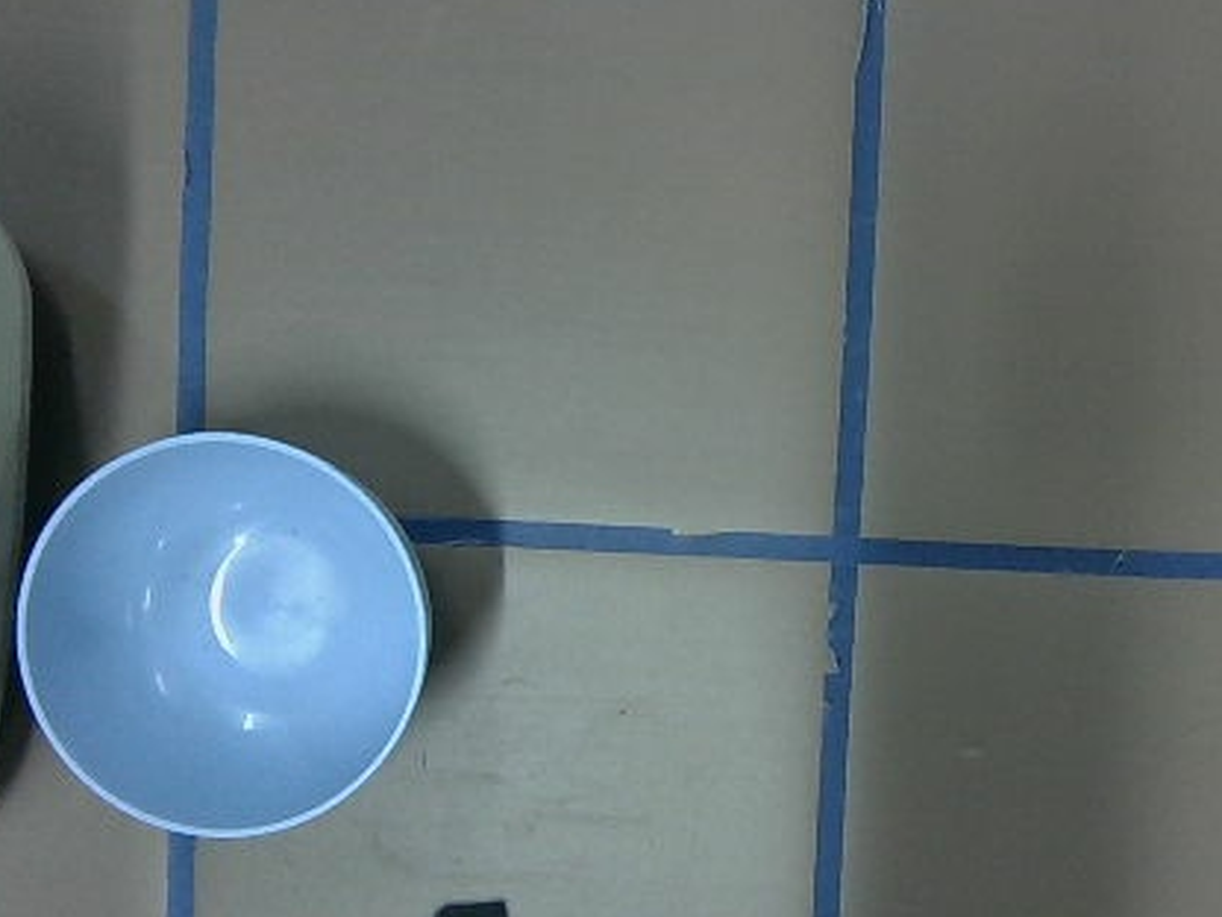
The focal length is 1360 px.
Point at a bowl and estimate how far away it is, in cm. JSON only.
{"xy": [221, 615], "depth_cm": 50.3}
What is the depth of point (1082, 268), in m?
0.497
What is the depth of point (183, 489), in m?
0.473
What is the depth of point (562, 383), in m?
0.499
